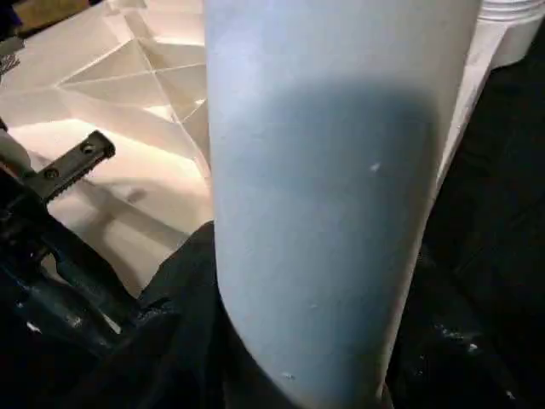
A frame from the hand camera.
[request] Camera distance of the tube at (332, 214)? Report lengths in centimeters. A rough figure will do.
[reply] 5
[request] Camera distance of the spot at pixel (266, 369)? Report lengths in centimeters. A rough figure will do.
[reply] 7
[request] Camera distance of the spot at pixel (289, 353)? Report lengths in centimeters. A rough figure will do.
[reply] 6
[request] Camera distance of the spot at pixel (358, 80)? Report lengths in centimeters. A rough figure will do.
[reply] 4
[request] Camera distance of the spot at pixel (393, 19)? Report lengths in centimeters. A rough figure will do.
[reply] 4
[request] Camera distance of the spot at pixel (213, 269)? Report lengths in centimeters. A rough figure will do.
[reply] 7
